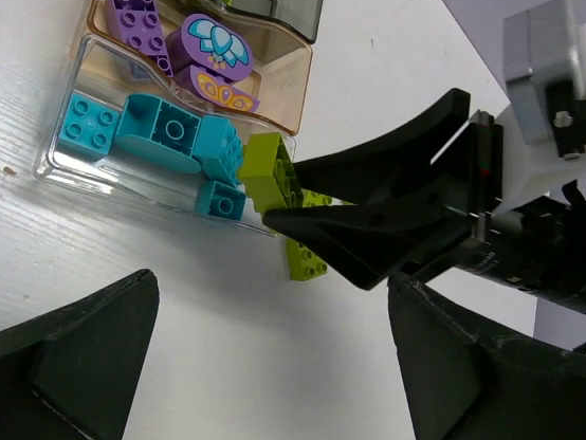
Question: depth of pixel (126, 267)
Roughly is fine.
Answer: 0.30 metres

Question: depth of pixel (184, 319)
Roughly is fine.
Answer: 0.33 metres

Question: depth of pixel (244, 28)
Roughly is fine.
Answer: 0.33 metres

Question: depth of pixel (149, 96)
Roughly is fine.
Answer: 0.27 metres

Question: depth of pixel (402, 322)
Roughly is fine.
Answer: 0.13 metres

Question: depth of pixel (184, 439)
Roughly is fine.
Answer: 0.32 metres

